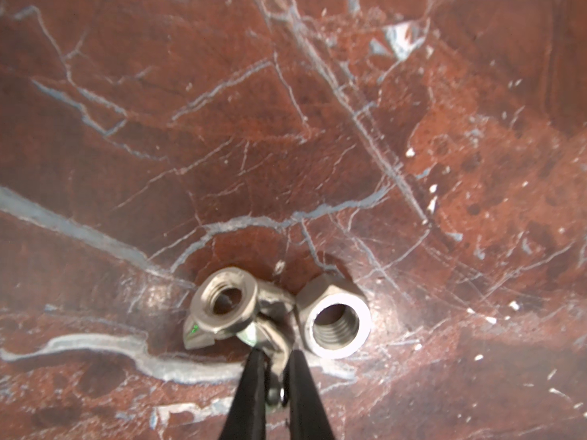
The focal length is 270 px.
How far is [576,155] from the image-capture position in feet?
0.35

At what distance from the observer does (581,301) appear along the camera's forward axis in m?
0.12

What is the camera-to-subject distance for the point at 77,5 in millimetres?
68

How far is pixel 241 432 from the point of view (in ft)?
0.20

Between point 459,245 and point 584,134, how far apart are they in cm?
5.9

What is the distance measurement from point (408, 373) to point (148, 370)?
4.10 inches

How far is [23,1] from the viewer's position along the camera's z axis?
2.58 inches

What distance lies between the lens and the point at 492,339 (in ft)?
0.40

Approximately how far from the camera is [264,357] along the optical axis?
0.297ft

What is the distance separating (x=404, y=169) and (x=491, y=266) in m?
0.06

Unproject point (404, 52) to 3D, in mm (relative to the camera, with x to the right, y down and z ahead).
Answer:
(35, -50, 85)

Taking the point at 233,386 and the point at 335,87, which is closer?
the point at 335,87

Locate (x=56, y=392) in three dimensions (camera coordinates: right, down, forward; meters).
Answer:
(-0.085, 0.058, 0.093)

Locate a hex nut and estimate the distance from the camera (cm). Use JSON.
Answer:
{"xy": [335, 323], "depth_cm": 10.3}

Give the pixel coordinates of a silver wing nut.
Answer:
(228,307)

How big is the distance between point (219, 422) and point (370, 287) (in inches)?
3.08

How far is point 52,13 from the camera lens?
0.07 meters

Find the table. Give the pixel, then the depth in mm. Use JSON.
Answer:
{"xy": [108, 142], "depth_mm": 77}

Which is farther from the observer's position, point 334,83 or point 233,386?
point 233,386
